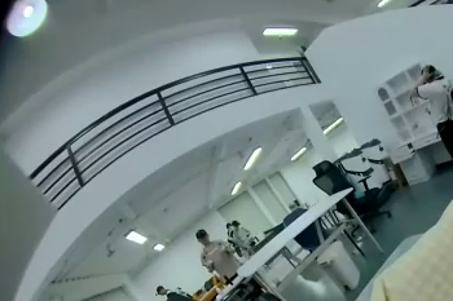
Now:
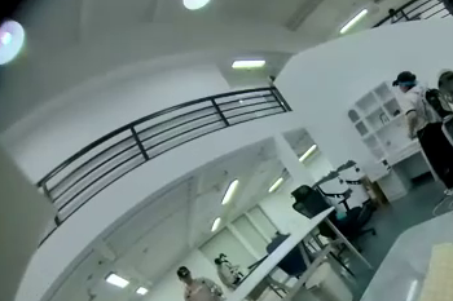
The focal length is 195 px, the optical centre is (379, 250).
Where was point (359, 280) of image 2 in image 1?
[368, 261]
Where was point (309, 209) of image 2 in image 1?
[329, 185]
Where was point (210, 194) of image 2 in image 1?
[233, 159]
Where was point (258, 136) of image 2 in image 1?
[284, 106]
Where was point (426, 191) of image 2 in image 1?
[448, 180]
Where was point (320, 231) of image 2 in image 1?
[337, 208]
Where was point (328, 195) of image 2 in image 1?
[349, 172]
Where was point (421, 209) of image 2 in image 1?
[440, 197]
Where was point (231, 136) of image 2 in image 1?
[257, 104]
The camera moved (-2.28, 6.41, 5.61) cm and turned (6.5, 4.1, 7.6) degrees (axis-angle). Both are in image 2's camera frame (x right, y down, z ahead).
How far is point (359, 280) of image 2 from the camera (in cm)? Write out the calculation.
In image 1: (368, 261)
Lens distortion: small
Without the rotation = (368, 261) rotated by (-6.5, -4.1, -7.6) degrees = (357, 286)
Parallax in y = 286 - 280 = 6 px, too small to triangulate
Depth: about 194.9 cm
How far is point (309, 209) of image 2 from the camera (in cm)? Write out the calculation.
In image 1: (329, 185)
Lens distortion: small
Without the rotation = (329, 185) rotated by (-6.5, -4.1, -7.6) degrees = (309, 216)
Parallax in y = 216 - 209 = 7 px, too small to triangulate
Depth: about 256.3 cm
